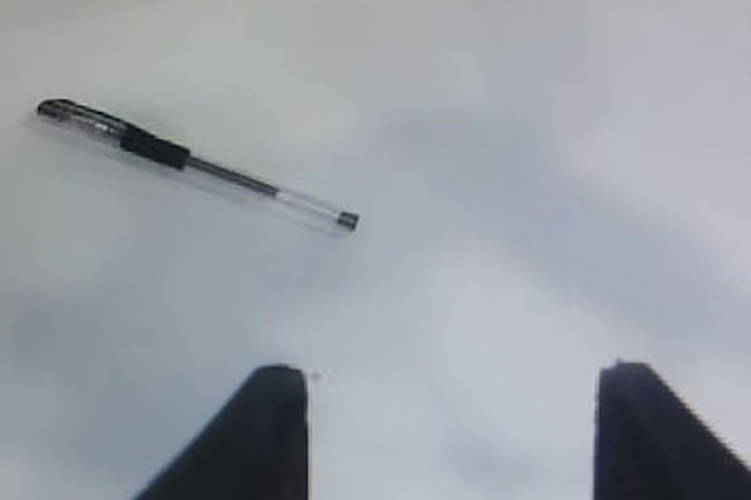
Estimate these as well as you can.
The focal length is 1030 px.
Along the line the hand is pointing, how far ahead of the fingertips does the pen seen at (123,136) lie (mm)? 341mm forward.
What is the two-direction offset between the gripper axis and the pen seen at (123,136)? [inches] In the end effector's frame, pointing the fingers straight at the pen seen at (123,136) calls for a shift of 5.7in to the left and 3.3in down.
